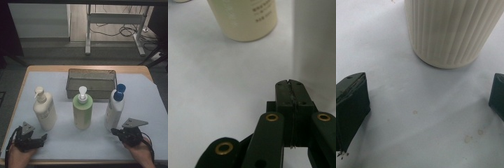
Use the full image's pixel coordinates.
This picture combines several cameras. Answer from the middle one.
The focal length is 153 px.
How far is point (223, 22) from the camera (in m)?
0.18
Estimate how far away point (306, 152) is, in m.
0.12
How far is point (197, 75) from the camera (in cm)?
17.5
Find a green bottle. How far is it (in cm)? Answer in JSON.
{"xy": [246, 17], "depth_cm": 16.4}
